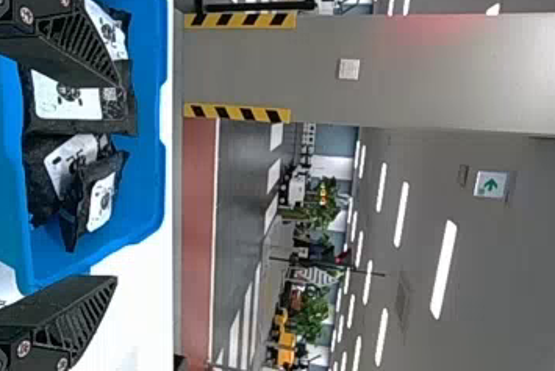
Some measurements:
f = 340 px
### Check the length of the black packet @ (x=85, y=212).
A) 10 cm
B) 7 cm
A

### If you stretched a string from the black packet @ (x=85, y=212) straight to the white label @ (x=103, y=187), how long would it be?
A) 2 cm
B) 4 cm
B

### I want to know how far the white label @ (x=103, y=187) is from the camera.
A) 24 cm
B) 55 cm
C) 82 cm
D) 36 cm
D

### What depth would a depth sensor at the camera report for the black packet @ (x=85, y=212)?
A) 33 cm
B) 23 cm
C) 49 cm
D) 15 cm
A

